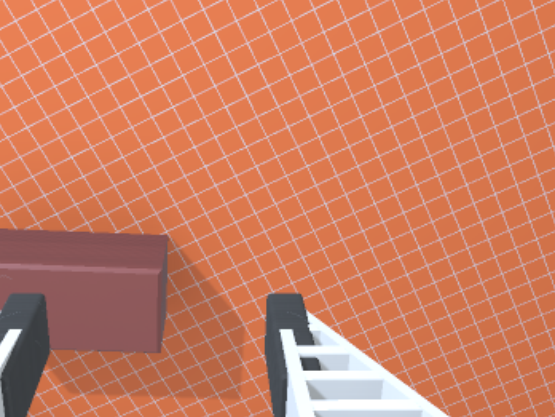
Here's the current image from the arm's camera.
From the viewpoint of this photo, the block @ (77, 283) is 21.6cm away.
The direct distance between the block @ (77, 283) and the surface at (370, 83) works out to 12.1cm.
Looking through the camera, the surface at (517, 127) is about 23.8cm away.
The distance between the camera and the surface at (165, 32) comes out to 21.4cm.
